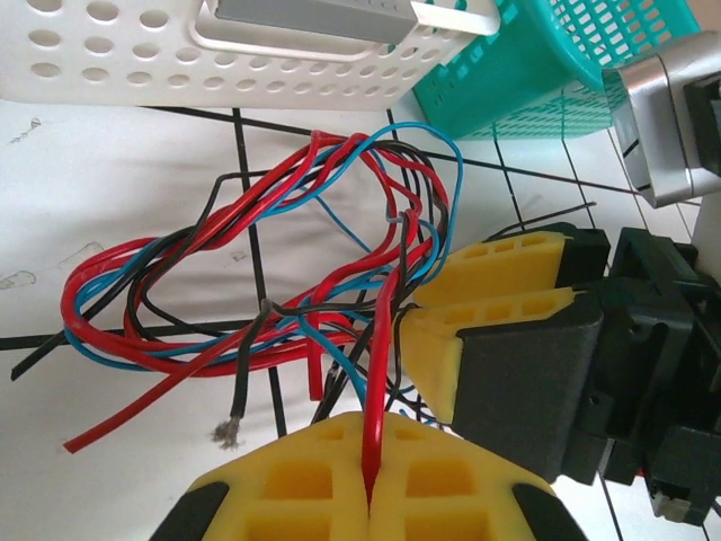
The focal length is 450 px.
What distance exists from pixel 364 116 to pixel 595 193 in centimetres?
24.4

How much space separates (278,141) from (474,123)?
0.119m

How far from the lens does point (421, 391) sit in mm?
149

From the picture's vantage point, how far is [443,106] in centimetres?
27.1

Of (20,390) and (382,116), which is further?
(382,116)

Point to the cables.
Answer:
[282, 258]

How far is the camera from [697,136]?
0.380ft

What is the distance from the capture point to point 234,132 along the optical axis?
0.210 metres

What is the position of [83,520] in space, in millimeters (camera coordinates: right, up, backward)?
(-84, -75, -134)

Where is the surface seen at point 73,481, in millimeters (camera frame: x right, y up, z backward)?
(-88, -64, -136)

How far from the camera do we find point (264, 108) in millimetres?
220

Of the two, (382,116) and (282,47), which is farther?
(382,116)

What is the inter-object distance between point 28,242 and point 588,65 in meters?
0.229

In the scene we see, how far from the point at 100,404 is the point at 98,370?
0.037 ft

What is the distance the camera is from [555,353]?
0.119 metres

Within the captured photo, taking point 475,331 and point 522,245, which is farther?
point 522,245

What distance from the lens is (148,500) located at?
144mm

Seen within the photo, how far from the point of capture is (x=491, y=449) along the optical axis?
139mm
